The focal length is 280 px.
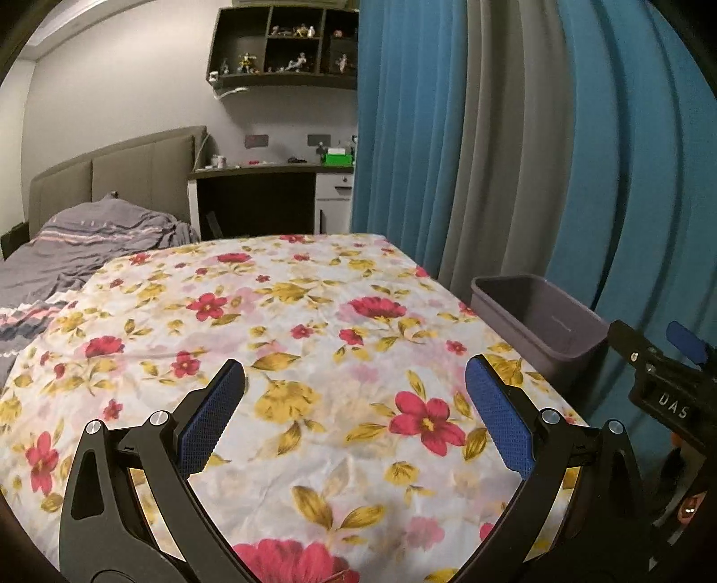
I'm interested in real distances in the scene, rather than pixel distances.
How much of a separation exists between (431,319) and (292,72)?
1753 millimetres

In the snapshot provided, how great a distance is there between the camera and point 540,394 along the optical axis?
265 mm

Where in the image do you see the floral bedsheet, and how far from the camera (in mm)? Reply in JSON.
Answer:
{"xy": [287, 323], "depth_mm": 373}

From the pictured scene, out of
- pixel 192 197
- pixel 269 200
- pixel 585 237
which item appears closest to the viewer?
pixel 585 237

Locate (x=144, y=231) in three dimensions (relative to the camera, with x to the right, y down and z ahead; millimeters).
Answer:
(-1126, -287, 1108)

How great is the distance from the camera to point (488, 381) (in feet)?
0.295

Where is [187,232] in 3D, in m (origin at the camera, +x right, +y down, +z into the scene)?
(-0.923, -0.290, 1.278)

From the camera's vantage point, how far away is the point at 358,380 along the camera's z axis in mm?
289

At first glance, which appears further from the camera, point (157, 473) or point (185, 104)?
point (185, 104)

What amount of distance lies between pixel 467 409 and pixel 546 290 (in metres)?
0.396

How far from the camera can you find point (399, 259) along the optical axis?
62.7cm

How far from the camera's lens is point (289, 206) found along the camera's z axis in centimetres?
155.3

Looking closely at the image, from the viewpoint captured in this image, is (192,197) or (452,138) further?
(192,197)

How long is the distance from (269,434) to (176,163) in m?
1.805

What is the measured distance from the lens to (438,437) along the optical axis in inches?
8.76

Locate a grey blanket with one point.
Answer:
(81, 242)

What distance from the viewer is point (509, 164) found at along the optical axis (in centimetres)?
51.3

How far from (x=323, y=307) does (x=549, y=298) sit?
472mm

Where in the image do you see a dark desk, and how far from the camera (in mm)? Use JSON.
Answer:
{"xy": [256, 197], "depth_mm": 1550}

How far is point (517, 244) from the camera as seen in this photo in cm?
53.4
